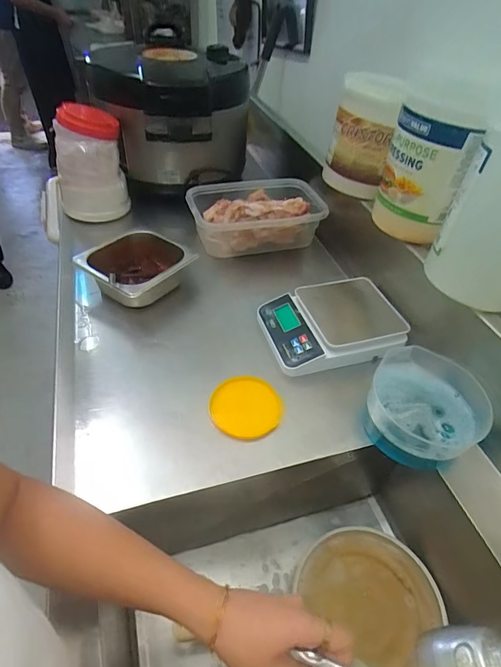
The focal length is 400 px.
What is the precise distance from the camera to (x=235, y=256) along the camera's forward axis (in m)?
0.860

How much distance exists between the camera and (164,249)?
2.530 ft

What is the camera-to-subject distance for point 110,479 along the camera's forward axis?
50.3 cm

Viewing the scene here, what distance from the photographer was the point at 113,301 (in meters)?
0.733

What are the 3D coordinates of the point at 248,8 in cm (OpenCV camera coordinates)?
(-0.7, -122.3, 151.0)

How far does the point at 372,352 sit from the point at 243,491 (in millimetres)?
295

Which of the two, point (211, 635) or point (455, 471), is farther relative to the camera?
point (455, 471)

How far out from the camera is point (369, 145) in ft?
2.226

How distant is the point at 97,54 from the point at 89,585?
1183mm

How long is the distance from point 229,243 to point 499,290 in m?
0.500

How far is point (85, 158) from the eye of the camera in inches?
31.21

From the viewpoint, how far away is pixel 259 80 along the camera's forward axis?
50.95 inches

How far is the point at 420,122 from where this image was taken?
1.765 feet

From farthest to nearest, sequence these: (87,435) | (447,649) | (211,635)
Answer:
(87,435), (211,635), (447,649)

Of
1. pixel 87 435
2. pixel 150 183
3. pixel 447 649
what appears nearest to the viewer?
pixel 447 649

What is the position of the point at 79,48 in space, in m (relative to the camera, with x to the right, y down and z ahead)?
(-0.706, -1.179, 1.660)

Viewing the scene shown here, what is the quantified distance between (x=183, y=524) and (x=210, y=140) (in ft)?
2.504

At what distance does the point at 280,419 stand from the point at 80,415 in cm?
28.2

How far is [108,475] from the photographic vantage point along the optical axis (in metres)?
0.507

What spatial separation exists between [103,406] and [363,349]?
1.329ft

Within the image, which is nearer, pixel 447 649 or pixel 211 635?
pixel 447 649

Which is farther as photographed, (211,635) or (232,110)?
(232,110)

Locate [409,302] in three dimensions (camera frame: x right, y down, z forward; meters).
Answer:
(0.281, -0.054, 0.711)
